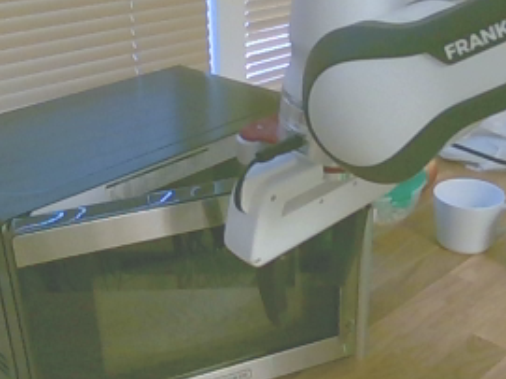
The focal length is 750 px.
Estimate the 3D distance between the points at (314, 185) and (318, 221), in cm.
4.0
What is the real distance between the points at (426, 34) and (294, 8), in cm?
16.7
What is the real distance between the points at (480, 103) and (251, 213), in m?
0.221
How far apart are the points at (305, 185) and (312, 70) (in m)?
0.143
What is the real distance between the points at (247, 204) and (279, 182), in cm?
2.9
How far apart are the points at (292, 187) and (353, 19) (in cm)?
13.5
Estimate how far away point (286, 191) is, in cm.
56.8
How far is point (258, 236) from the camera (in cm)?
56.9
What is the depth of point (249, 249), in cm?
57.7
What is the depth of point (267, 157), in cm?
55.7
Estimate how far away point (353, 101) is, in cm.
42.8
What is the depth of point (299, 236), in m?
0.611
